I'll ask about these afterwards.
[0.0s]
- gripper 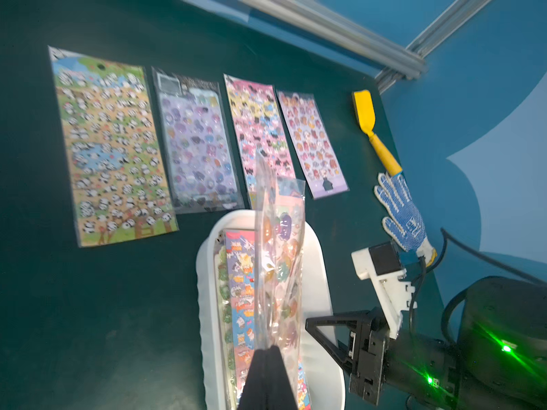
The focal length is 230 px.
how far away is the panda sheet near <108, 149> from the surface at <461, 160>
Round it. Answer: 68 cm
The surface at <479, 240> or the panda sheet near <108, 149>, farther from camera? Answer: the surface at <479, 240>
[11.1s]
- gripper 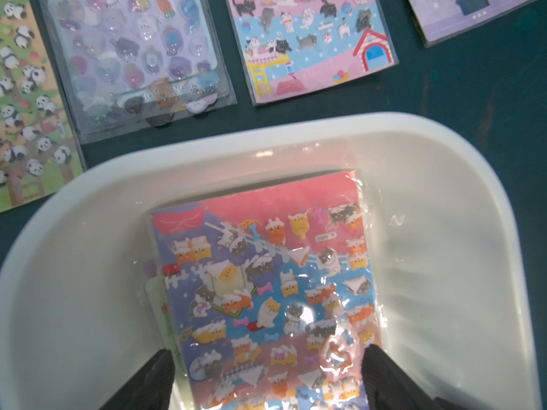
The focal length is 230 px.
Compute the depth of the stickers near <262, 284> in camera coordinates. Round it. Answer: 10 cm
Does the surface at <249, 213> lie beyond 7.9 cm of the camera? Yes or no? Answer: yes
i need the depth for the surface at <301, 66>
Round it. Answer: 16 cm
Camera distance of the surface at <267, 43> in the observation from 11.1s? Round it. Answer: 15 cm
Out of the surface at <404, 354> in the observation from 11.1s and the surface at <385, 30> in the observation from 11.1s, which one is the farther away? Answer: the surface at <385, 30> in the observation from 11.1s
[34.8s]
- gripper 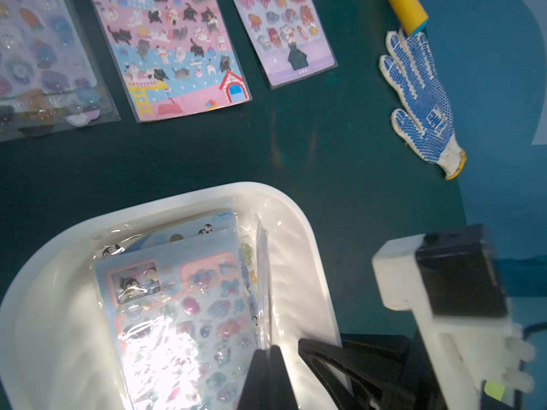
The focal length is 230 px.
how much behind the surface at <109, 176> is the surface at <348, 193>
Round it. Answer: 11 cm
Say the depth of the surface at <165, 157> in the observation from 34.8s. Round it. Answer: 18 cm
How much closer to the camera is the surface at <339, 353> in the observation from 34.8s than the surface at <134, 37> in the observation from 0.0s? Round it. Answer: 15 cm
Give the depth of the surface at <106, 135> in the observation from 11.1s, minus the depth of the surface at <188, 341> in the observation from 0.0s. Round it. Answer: -11 cm
